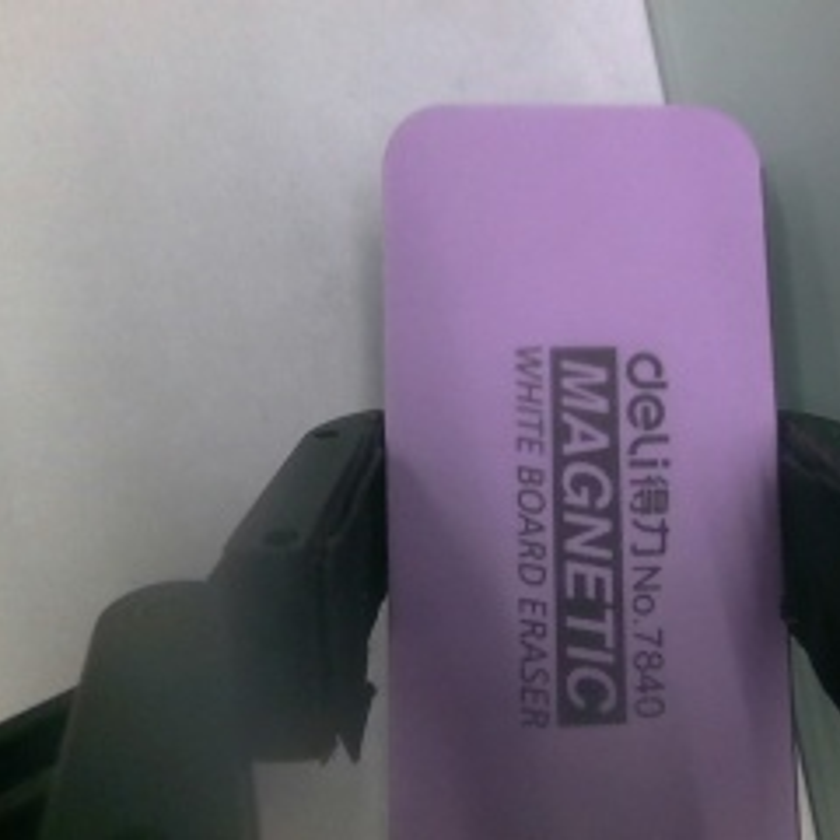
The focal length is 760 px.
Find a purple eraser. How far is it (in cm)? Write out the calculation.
Position in the image: (589, 659)
Edge pixels: (390, 476), (775, 472)
Apparent size = √((775 - 390)² + (476 - 472)²) = 385 px
Actual size ≈ 4.2 cm
Distance = focal length × actual size / apparent size = 760 × 4.2 / 385 = 8.3 cm
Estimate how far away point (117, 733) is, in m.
0.05
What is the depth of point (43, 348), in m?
0.12
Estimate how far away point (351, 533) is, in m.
0.07
